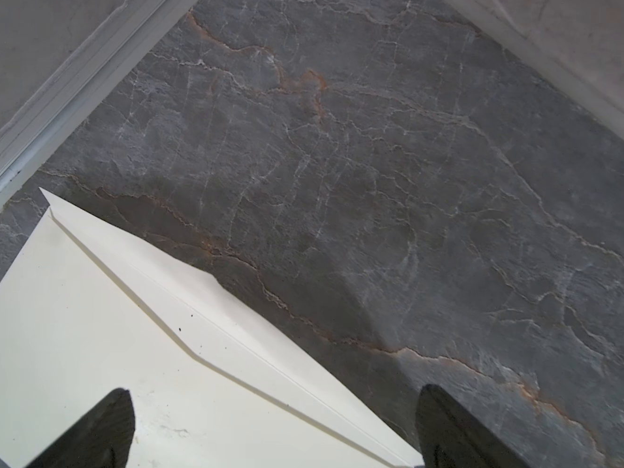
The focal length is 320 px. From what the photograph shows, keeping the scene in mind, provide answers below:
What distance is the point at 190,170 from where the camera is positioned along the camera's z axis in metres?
0.16

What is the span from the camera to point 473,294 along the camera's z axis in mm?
161

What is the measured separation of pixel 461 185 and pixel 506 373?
8.4cm

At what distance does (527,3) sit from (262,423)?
237 millimetres

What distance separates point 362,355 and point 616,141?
0.521ft

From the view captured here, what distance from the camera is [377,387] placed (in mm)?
154

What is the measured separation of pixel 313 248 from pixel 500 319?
0.302 feet

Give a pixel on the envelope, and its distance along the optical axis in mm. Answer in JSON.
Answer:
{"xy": [117, 353], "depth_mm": 150}

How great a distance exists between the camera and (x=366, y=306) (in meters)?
0.16

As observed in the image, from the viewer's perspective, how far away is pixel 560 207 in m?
0.17

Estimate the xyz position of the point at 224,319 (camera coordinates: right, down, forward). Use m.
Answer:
(-0.044, 0.040, 0.154)

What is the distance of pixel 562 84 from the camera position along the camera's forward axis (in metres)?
0.18

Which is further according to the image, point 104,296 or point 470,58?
point 470,58

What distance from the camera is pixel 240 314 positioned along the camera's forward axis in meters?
0.15

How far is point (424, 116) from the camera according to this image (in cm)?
17.1

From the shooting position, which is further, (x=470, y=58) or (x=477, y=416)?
(x=470, y=58)

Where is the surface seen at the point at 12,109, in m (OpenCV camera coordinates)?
(-0.221, -0.086, 0.205)
